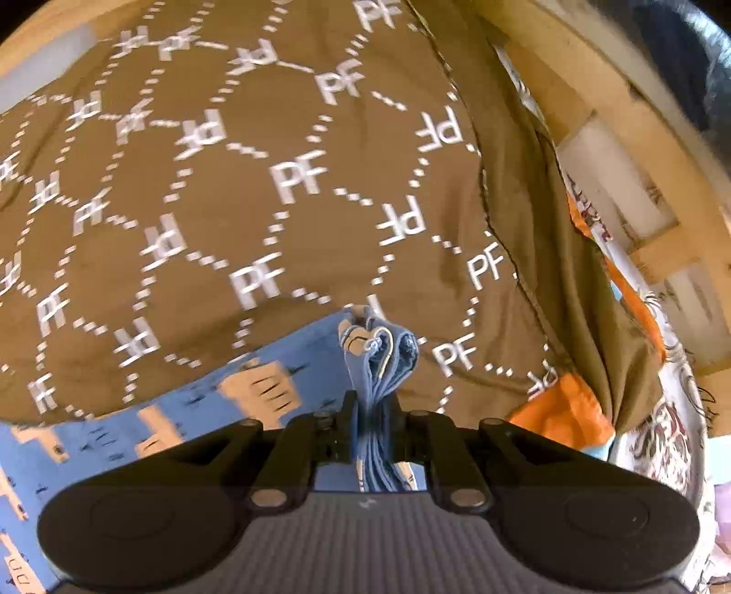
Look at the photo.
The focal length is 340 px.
How far from point (653, 359) is point (287, 447)? Measure in cm. Return JSON. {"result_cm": 34.6}
Find which of point (457, 128) and point (287, 447) lies farther from the camera. Return JSON. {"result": "point (457, 128)"}
Taking point (653, 359) as the reference, how far behind it is point (507, 38) in depth? Measure in cm. Return JSON. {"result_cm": 4.3}
So how far is point (442, 162) from point (256, 415)? Measure in cm. Return JSON. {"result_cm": 25.6}
Any idea how far point (457, 128) is from point (484, 108)? Measure in cm. Return JSON. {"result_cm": 4.9}
How far from the camera would you say point (256, 415) is? Measure in cm. Return JSON. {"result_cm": 24.7}
